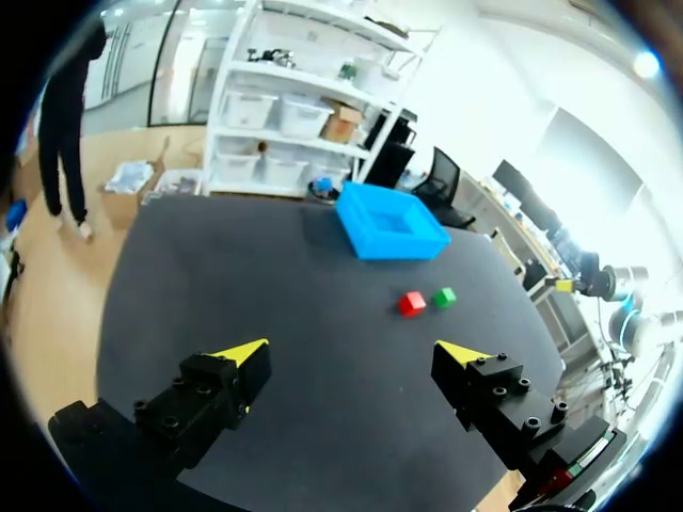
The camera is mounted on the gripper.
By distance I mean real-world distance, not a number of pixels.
The direct distance between the point at (259, 430) and the point at (267, 81) works out to 73 inches.
Along the camera's viewing axis, the point at (267, 81) is 46 inches out.
From where the picture was taken, the point at (281, 360) is about 9 inches away.
Measured from the camera, the point at (318, 200) is 56 inches away.
From the viewpoint of this photo, the point at (333, 329) is 12 inches away.
Looking through the camera, the point at (331, 229) is about 18 inches away.
